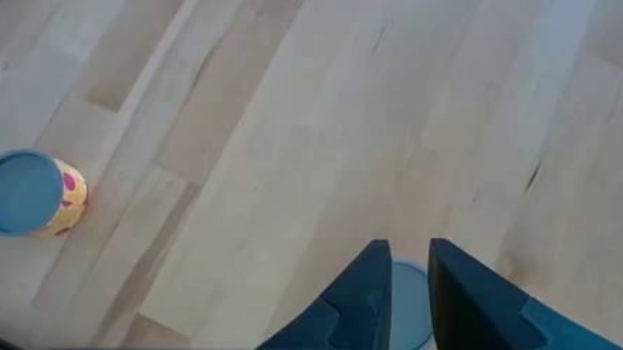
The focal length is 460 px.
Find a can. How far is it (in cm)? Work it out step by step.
Location: (29, 184)
Opposite edges: (30, 150), (30, 235)
Apparent span = 235 − 150 = 85 px
Actual span ≈ 6.3 cm
Distance = focal length × actual span ÷ apparent span = 460 × 6.3 ÷ 85 = 34.1 cm
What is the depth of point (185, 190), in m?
0.367
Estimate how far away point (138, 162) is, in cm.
37.1
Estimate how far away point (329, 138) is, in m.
0.379
